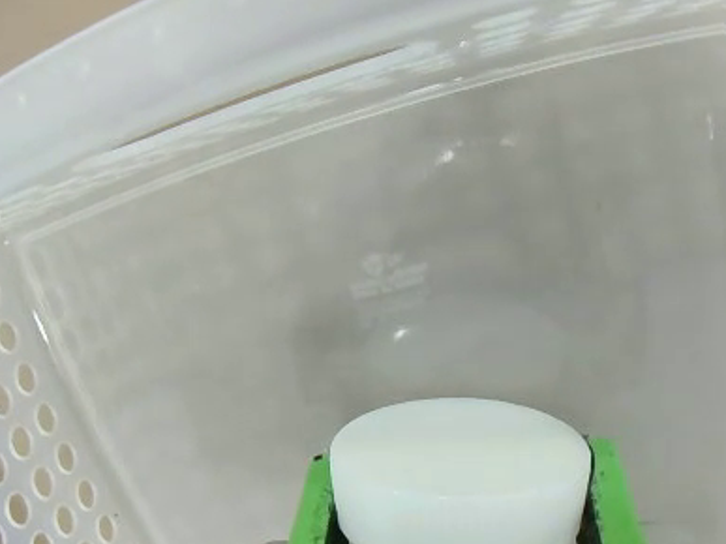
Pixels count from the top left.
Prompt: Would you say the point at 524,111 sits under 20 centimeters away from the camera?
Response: yes

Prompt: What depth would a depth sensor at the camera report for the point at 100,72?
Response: ~7.5 centimeters

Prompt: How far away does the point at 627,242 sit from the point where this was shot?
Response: ~14.3 centimeters

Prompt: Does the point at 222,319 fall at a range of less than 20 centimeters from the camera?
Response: yes

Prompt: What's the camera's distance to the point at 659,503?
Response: ~16.1 centimeters

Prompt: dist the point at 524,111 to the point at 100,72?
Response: ~9.1 centimeters

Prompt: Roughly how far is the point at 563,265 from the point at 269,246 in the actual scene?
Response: ~6.7 centimeters

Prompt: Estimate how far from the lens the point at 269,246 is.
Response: ~15.6 centimeters

